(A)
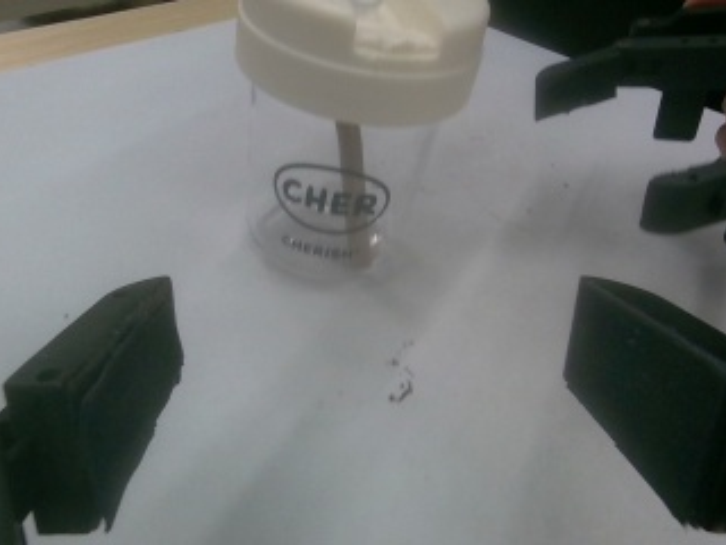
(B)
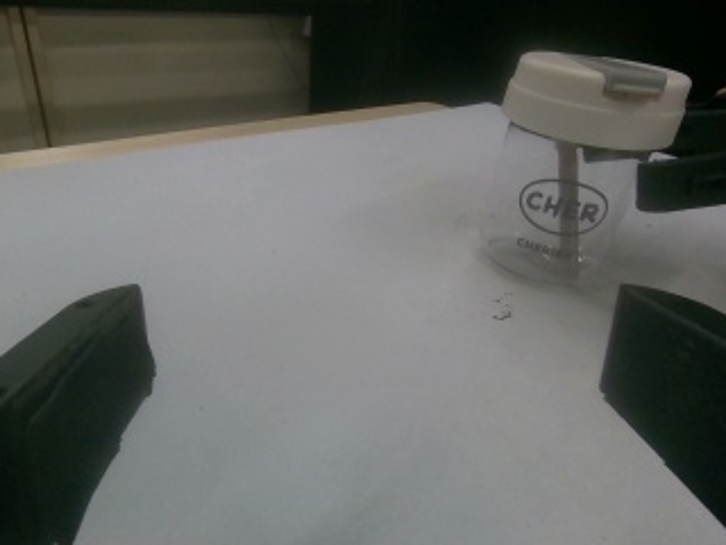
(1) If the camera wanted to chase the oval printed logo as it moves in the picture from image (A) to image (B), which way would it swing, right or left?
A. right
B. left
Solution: A
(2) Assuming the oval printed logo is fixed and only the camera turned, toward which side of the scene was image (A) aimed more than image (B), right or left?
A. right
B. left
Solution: A
